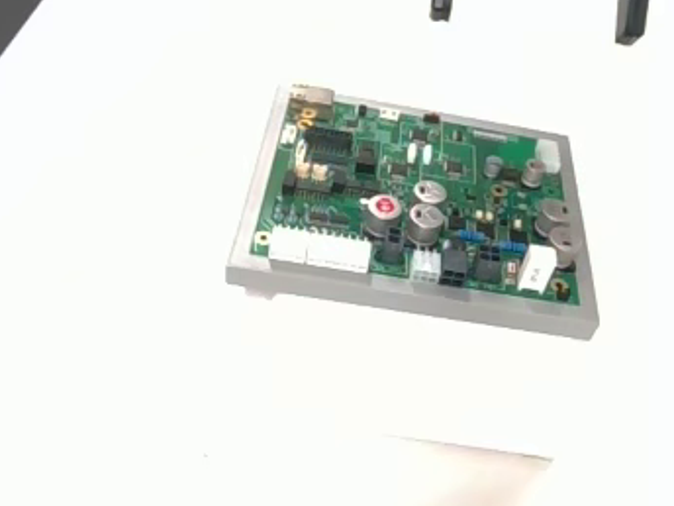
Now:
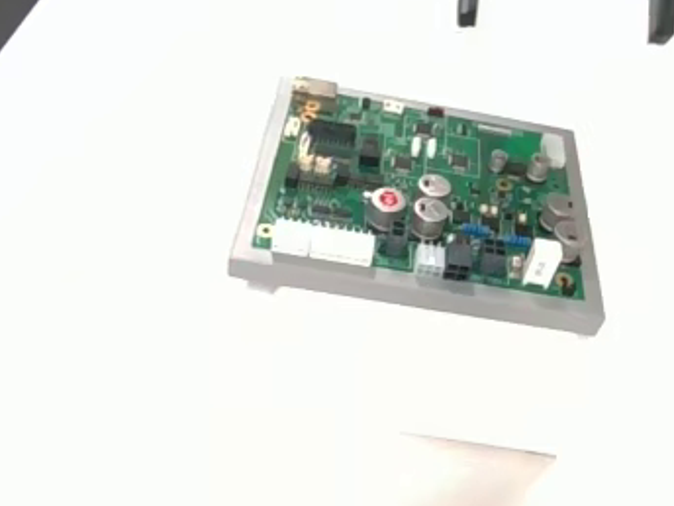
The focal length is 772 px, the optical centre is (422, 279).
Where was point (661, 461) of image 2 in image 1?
[657, 464]
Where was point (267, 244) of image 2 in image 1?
[265, 251]
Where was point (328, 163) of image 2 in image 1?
[324, 170]
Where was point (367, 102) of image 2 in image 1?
[363, 110]
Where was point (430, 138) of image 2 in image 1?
[425, 144]
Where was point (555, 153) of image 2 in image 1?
[550, 159]
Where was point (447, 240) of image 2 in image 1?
[443, 246]
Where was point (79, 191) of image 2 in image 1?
[78, 198]
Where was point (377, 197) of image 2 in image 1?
[373, 203]
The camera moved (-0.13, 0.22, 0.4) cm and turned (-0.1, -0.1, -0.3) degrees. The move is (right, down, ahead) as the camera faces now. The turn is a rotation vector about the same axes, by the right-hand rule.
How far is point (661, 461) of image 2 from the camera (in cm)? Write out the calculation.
Same point in image 1: (657, 464)
Lens distortion: small
With the camera's turn undone = (657, 464) rotated by (0.1, 0.1, 0.3) degrees = (657, 464)
Parallax in x = 657 − 661 = -4 px, too small to triangulate
Depth by eye ≈ 53.6 cm
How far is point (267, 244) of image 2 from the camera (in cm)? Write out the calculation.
Same point in image 1: (265, 251)
Lens distortion: small
With the camera's turn undone = (265, 251) rotated by (0.1, 0.1, 0.3) degrees = (267, 249)
Parallax in y = 249 − 244 = 5 px, too small to triangulate
Depth by eye ≈ 39.2 cm
